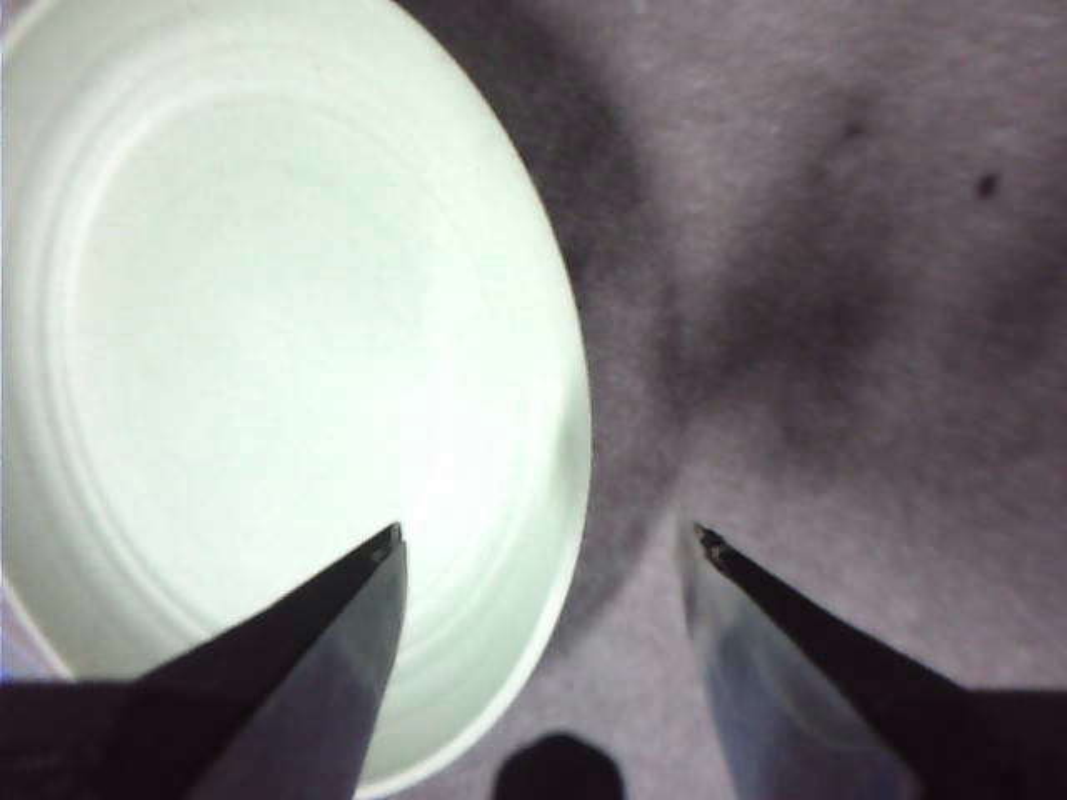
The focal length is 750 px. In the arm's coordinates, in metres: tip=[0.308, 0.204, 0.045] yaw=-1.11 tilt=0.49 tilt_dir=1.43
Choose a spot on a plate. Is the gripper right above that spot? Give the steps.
Plate: at (290, 320)
Going straight down, the gripper lands at: (571, 525)
Error right in the picture ≈ -0.085 m
Error up in the picture ≈ 0.039 m
Picture right, in the arm's axes = (cos(yaw), sin(yaw)) = (cos(-1.11), sin(-1.11)) = (0.445, -0.896)
Picture up, in the arm's axes = (-sin(yaw), cos(yaw)) = (0.896, 0.445)
Move = error right × picture right + error up × picture up = -0.085 × (0.445, -0.896) + 0.039 × (0.896, 0.445) = (-0.003, 0.094) m
New position = tip + move = (0.308, 0.204) + (-0.003, 0.094) = (0.305, 0.298) m
Length of the move = √((-0.003)² + 0.094²) = 0.094 m
Lined up (within 0.02 m)? 0.094 ≥ 0.02, so no
